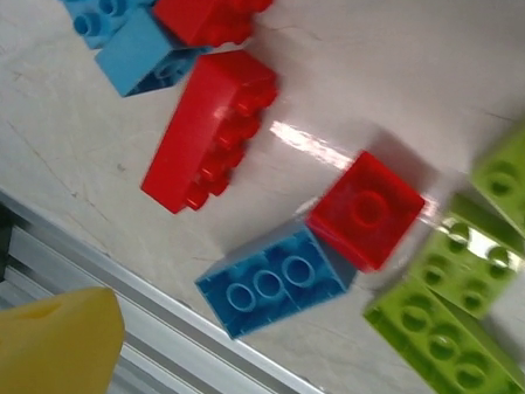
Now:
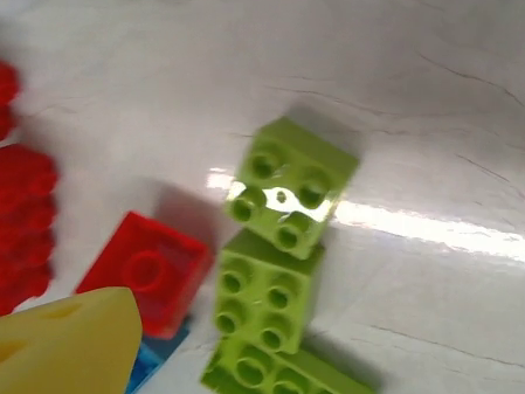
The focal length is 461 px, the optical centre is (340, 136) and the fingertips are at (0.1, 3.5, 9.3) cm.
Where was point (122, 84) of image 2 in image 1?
[382, 28]
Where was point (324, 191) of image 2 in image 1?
out of view
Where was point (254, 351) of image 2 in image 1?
[424, 302]
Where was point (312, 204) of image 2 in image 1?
out of view
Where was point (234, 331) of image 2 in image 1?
[434, 285]
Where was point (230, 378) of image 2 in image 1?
[387, 319]
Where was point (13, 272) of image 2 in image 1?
[220, 171]
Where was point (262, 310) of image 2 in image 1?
[467, 274]
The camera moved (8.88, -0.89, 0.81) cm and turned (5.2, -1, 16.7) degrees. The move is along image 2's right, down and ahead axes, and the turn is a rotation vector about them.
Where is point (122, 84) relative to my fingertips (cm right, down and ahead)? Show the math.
Match in image 1: (382, 28)
Lens distortion: small
With the camera's turn undone = (382, 28) rotated by (-5.2, 1, -16.7) degrees = (363, 62)
Disparity in x = 363 - 122 = 241 px
Pixels from centre = 363 - 340 = 23 px
Depth = (focal length * move right - pixels from centre * move ahead) / disparity = (461 * 8.88 - 23 * 0.81) / 241 = (4093.68 - 18.63) / 241 = 4075.05 / 241 = 16.9 cm
Right of the camera = (x - centre x) * depth / focal length = (122 - 340) * 16.9 / 461 = -8.0 cm
Down from the camera = (y - centre y) * depth / focal length = (84 - 136) * 16.9 / 461 = -1.9 cm
From the fingertips = (right, down, depth) - fingertips = (-8.0, -1.9, 16.9) - (0.1, 3.5, 9.3) = (-8.1, -5.4, 7.6) cm
Between the fingers? no
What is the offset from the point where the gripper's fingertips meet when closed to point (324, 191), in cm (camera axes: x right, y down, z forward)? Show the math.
Match in image 1: out of view, so can't triangulate
Depth by eye: about 13.3 cm
Right of the camera = (x - centre x) * depth / focal length = (324 - 340) * 13.3 / 461 = -0.5 cm
Down from the camera = (y - centre y) * depth / focal length = (191 - 136) * 13.3 / 461 = 1.6 cm
From the fingertips = (right, down, depth) - fingertips = (-0.5, 1.6, 13.3) - (0.1, 3.5, 9.3) = (-0.6, -1.9, 4.0) cm
Between the fingers? no
